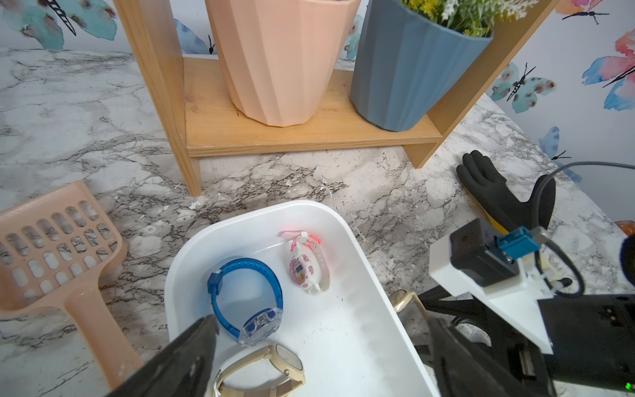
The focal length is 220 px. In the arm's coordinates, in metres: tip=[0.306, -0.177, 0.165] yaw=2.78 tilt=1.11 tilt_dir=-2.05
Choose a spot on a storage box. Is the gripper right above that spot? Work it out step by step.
Storage box: pixel (343, 330)
Where the gripper would land: (285, 351)
Gap right in the image ≈ 0.062 m
Gap up in the image ≈ 0.021 m
Image right, in the arm's axes = (cos(yaw), sin(yaw)) = (cos(2.78), sin(2.78)) = (-0.935, 0.354)
Image up, in the arm's axes = (-sin(yaw), cos(yaw)) = (-0.354, -0.935)
Move = gap right * image right + gap up * image up = 0.062 * (-0.935, 0.354) + 0.021 * (-0.354, -0.935) = (-0.065, 0.002) m
New position = tip + move = (0.306, -0.177) + (-0.065, 0.002) = (0.241, -0.175) m
Distance to move = sqrt((-0.065)^2 + 0.002^2) = 0.065 m
Lined up (within 0.02 m)? 0.065 >= 0.02, so no
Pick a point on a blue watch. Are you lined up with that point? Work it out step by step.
Blue watch: pixel (247, 295)
Where the gripper would land: (285, 351)
Gap right in the image ≈ -0.042 m
Gap up in the image ≈ 0.047 m
Image right, in the arm's axes = (cos(yaw), sin(yaw)) = (cos(2.78), sin(2.78)) = (-0.935, 0.354)
Image up, in the arm's axes = (-sin(yaw), cos(yaw)) = (-0.354, -0.935)
Move = gap right * image right + gap up * image up = -0.042 * (-0.935, 0.354) + 0.047 * (-0.354, -0.935) = (0.023, -0.059) m
New position = tip + move = (0.306, -0.177) + (0.023, -0.059) = (0.329, -0.236) m
Distance to move = sqrt(0.023^2 + (-0.059)^2) = 0.063 m
Lined up (within 0.02 m)? 0.063 >= 0.02, so no
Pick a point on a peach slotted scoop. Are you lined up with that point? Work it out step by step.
Peach slotted scoop: pixel (58, 247)
Where the gripper would land: (285, 351)
Gap right in the image ≈ -0.225 m
Gap up in the image ≈ 0.078 m
Image right, in the arm's axes = (cos(yaw), sin(yaw)) = (cos(2.78), sin(2.78)) = (-0.935, 0.354)
Image up, in the arm's axes = (-sin(yaw), cos(yaw)) = (-0.354, -0.935)
Move = gap right * image right + gap up * image up = -0.225 * (-0.935, 0.354) + 0.078 * (-0.354, -0.935) = (0.183, -0.153) m
New position = tip + move = (0.306, -0.177) + (0.183, -0.153) = (0.489, -0.330) m
Distance to move = sqrt(0.183^2 + (-0.153)^2) = 0.239 m
Lined up (within 0.02 m)? 0.239 >= 0.02, so no
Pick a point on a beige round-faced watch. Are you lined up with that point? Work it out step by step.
Beige round-faced watch: pixel (405, 298)
Where the gripper would land: (285, 351)
Gap right in the image ≈ 0.123 m
Gap up in the image ≈ 0.047 m
Image right, in the arm's axes = (cos(yaw), sin(yaw)) = (cos(2.78), sin(2.78)) = (-0.935, 0.354)
Image up, in the arm's axes = (-sin(yaw), cos(yaw)) = (-0.354, -0.935)
Move = gap right * image right + gap up * image up = 0.123 * (-0.935, 0.354) + 0.047 * (-0.354, -0.935) = (-0.132, 0.000) m
New position = tip + move = (0.306, -0.177) + (-0.132, 0.000) = (0.174, -0.177) m
Distance to move = sqrt((-0.132)^2 + 0.000^2) = 0.132 m
Lined up (within 0.02 m)? 0.132 >= 0.02, so no
